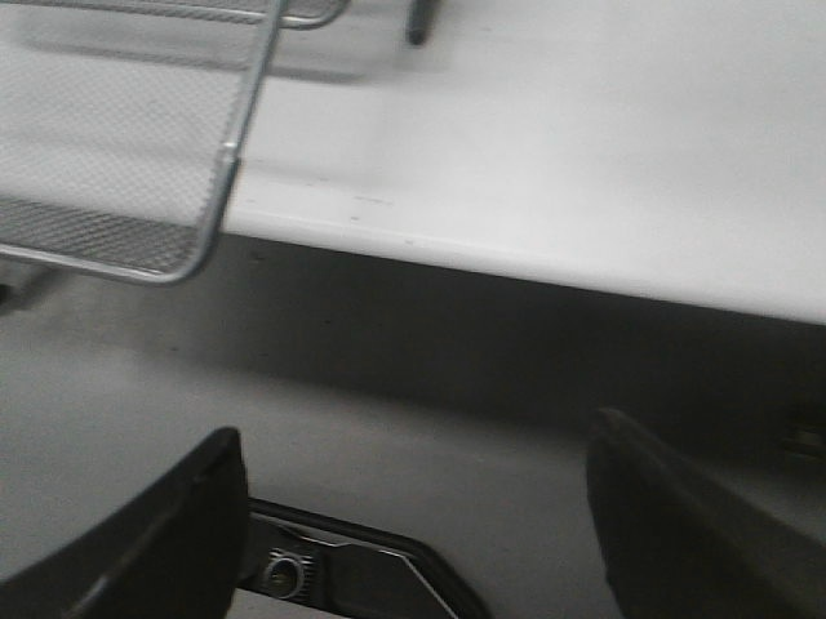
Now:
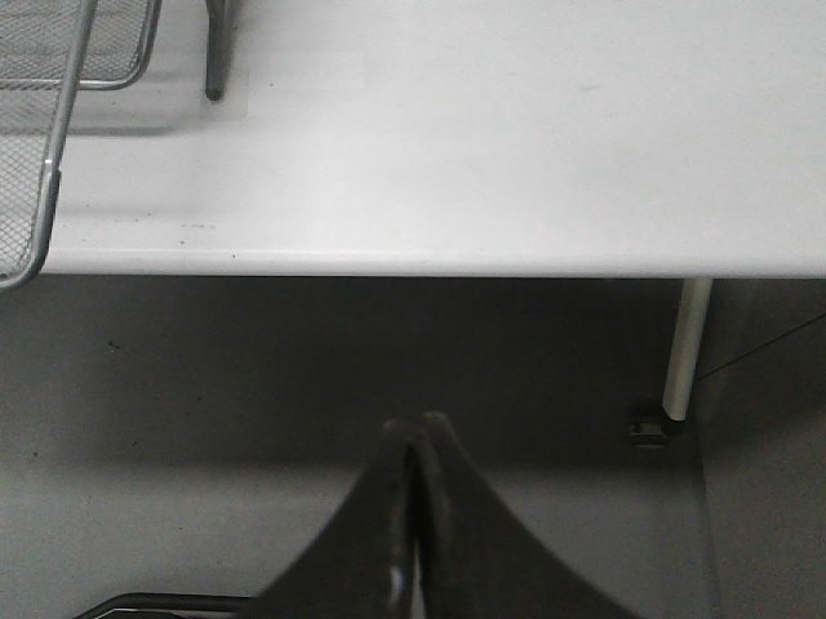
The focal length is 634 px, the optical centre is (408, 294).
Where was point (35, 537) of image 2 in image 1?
[165, 423]
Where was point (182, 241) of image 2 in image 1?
[357, 217]
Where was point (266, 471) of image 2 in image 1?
[381, 406]
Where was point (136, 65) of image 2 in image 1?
[336, 1]
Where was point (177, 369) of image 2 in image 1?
[309, 289]
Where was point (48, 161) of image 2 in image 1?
[229, 144]
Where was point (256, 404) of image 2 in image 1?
[380, 338]
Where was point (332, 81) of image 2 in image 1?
[561, 34]
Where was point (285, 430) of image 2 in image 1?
[406, 369]
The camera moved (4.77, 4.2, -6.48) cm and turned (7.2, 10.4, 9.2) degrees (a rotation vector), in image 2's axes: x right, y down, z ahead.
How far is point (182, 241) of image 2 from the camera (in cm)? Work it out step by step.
Match in image 1: (357, 217)
Lens distortion: small
Without the rotation = (357, 217) rotated by (-7.2, -10.4, -9.2) degrees = (234, 315)
Disparity in y = 315 − 241 = 74 px
Pixels from centre = 315 − 294 = 21 px
Depth = (focal length × move down − pixels from centre × move ahead) ÷ disparity = (634 × 4.2 − 21 × (-6.48)) ÷ 74 = (2662.8 − (-136.08)) ÷ 74 = 2798.88 ÷ 74 = 37.8 cm
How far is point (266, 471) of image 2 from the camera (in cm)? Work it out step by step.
Match in image 1: (381, 406)
Lens distortion: small
Without the rotation = (381, 406) rotated by (-7.2, -10.4, -9.2) degrees = (287, 507)
Disparity in y = 507 − 471 = 36 px
Pixels from centre = 507 − 294 = 213 px
Depth = (focal length × move down − pixels from centre × move ahead) ÷ disparity = (634 × 4.2 − 213 × (-6.48)) ÷ 36 = (2662.8 − (-1380.24)) ÷ 36 = 4043.04 ÷ 36 = 112.3 cm
